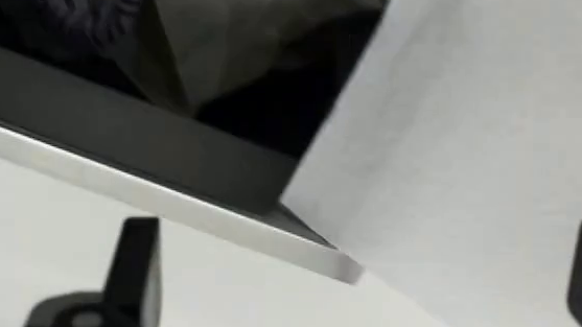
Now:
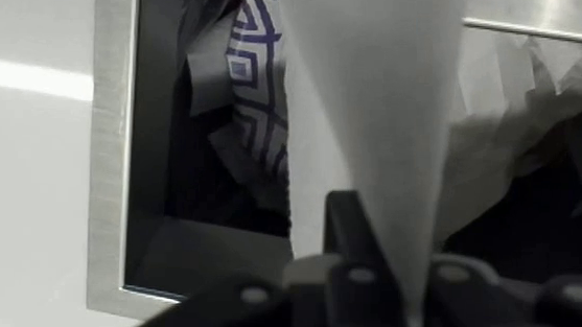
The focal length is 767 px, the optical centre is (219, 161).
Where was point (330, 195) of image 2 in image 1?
moved
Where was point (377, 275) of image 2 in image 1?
on the gripper
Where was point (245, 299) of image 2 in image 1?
on the gripper
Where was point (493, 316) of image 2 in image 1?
on the gripper
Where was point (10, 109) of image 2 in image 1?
out of view
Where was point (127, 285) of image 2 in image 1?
out of view
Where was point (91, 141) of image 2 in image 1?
out of view
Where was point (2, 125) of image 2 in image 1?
out of view
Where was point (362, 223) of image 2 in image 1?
on the gripper
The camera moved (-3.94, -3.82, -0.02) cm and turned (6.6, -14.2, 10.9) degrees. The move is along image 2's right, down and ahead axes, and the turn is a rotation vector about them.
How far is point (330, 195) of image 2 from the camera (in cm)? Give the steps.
In image 1: it moved, so can't triangulate
Estimated depth ≈ 16.4 cm
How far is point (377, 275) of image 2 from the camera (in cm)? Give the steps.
In image 1: it moves with the camera, so can't triangulate
Estimated depth ≈ 13.0 cm
